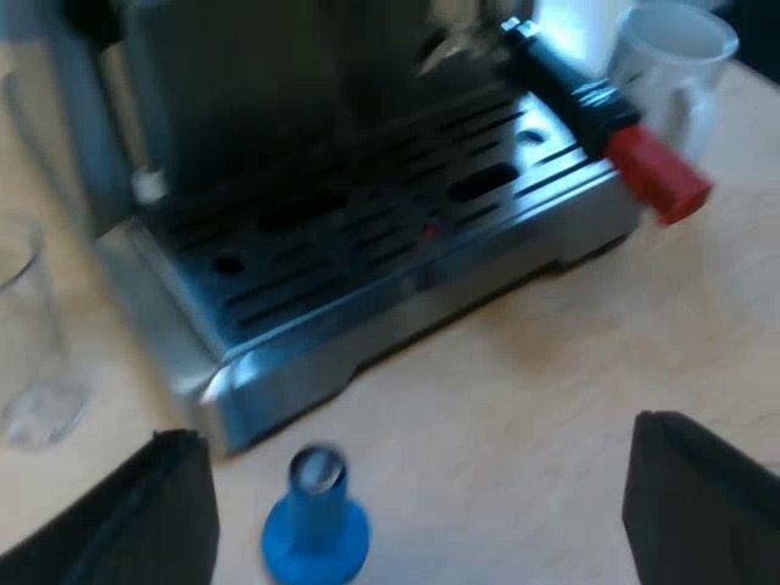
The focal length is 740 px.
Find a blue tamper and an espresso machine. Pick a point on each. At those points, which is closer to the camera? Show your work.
Blue tamper: pixel (315, 518), depth ≈ 31.1 cm
Espresso machine: pixel (305, 183), depth ≈ 44.3 cm
Comparison: 31.1 < 44.3
Closer: blue tamper
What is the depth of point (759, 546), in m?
0.079
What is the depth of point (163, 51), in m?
0.359
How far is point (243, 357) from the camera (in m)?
0.356
